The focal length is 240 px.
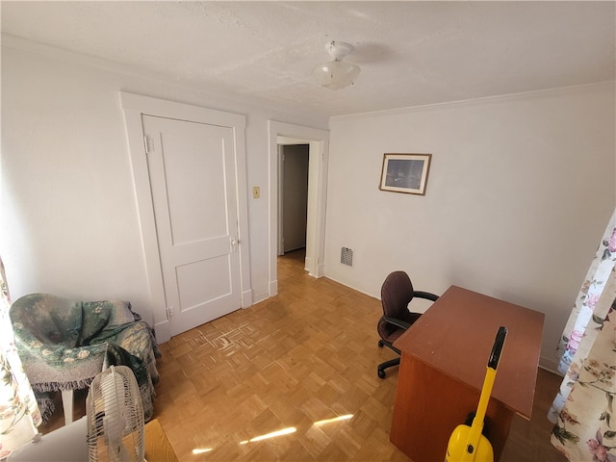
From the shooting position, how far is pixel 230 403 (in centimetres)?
176

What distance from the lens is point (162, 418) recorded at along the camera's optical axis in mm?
1647

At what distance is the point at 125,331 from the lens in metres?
1.76

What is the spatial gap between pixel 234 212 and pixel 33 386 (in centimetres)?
182

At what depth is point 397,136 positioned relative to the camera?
271 cm

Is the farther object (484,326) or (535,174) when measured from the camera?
(535,174)

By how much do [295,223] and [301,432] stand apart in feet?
11.8

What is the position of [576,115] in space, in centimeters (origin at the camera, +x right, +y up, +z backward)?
(197, 85, -178)

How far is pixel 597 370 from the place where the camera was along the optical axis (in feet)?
3.46

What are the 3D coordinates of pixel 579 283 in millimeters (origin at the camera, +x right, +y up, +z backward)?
(2137, -412, -1902)

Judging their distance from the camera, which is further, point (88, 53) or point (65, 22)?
point (88, 53)

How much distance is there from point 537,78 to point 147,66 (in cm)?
271

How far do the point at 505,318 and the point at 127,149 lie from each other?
301cm

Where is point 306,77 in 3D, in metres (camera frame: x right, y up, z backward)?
(-0.01, 1.14, -1.80)

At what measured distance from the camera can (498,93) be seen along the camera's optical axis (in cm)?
198

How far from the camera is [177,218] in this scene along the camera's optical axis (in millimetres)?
2227

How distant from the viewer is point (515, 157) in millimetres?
2049

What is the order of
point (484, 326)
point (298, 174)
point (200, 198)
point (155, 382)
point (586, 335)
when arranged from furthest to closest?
1. point (298, 174)
2. point (200, 198)
3. point (155, 382)
4. point (484, 326)
5. point (586, 335)

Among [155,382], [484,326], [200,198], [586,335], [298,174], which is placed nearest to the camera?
[586,335]

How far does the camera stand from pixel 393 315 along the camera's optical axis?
1882 mm

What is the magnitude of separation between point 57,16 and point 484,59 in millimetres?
2230

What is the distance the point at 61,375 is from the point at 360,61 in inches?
102

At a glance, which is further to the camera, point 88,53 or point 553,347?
point 553,347
